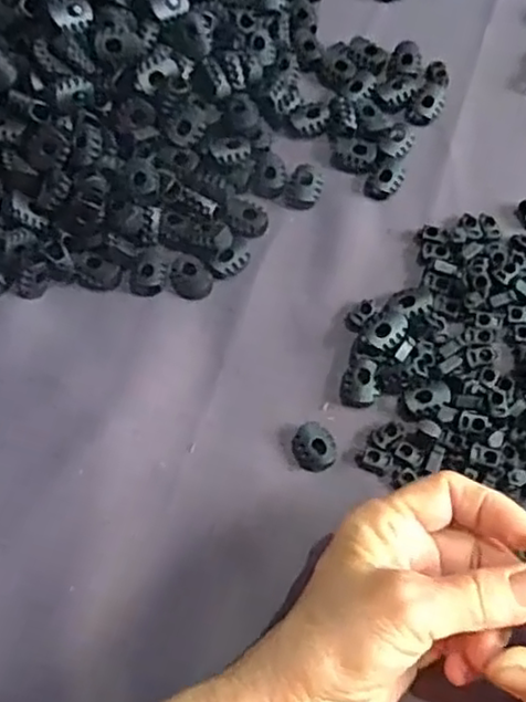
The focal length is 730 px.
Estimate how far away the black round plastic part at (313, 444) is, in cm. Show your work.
Endpoints: (313, 421), (313, 473)
Real span ≈ 2.3 cm
Span in pixels = 473 − 421 = 52 px
Distance = focal length × real span / span in pixels = 730 × 2.3 / 52 = 32.3 cm
